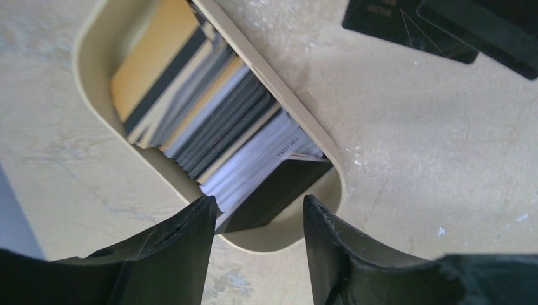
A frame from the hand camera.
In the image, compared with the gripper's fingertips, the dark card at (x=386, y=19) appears higher.
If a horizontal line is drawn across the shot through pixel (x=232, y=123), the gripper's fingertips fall below it.
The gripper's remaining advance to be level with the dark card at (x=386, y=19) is 3.6 in.
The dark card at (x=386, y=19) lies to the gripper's right.
